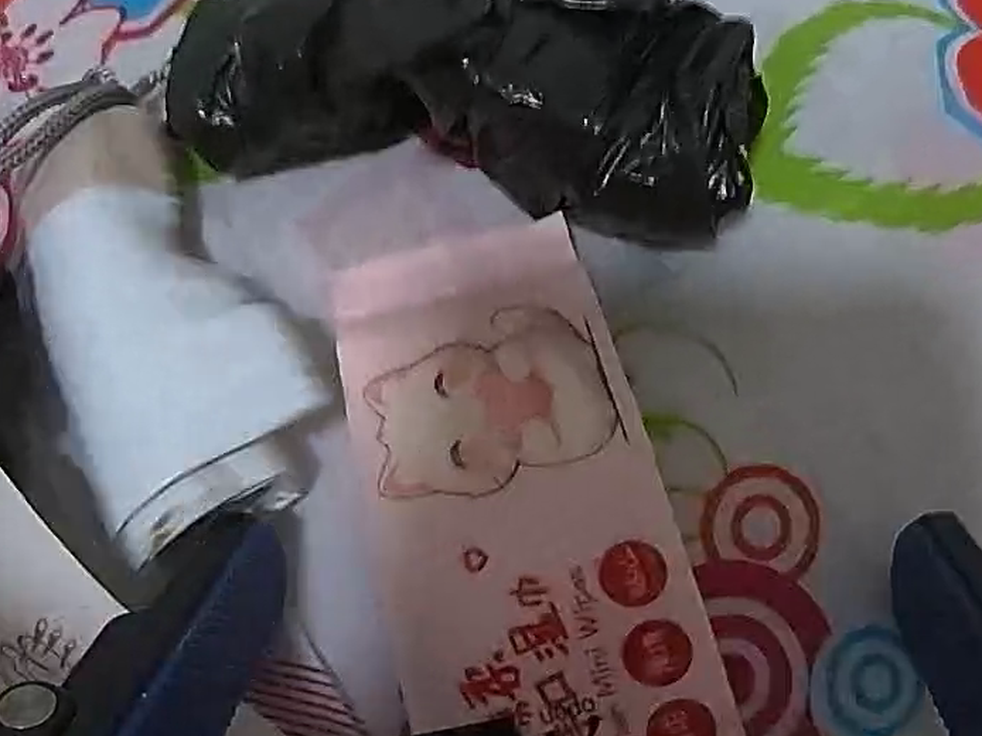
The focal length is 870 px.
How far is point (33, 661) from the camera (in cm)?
8.6
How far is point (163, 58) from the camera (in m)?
0.17
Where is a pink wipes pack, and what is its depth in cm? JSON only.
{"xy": [532, 564], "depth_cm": 10.9}
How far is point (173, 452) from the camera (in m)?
0.10
